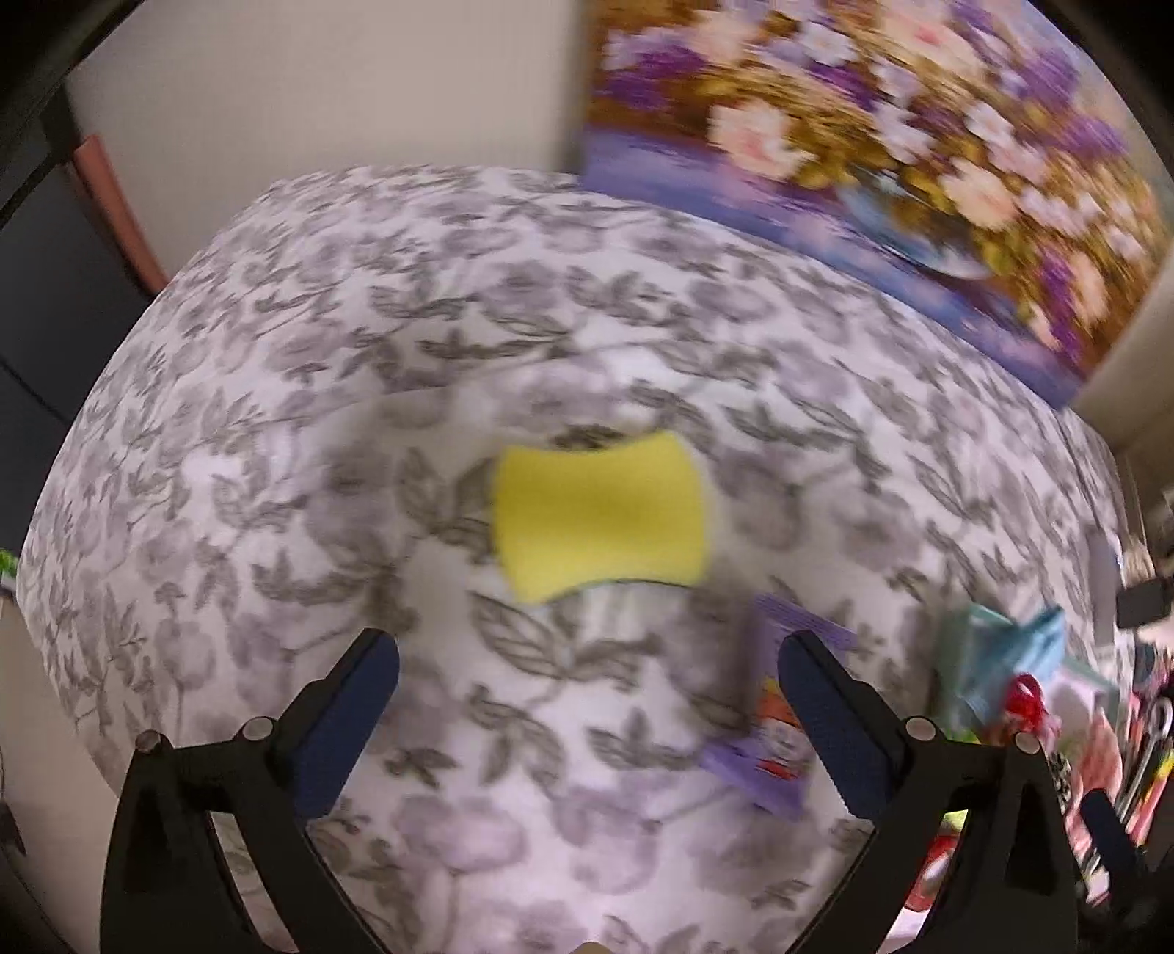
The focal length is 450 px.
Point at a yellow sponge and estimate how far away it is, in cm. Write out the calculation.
Position in the image: (577, 518)
Opposite edges: (493, 527), (704, 506)
Apparent span = √((704 - 493)² + (527 - 506)²) = 212 px
Physical span ≈ 9.6 cm
Depth = focal length × physical span / apparent span = 450 × 9.6 / 212 = 20.4 cm
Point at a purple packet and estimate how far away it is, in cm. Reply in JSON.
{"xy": [768, 763], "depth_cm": 16.0}
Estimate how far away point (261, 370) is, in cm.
26.9
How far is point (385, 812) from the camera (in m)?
0.168
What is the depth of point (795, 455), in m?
0.247
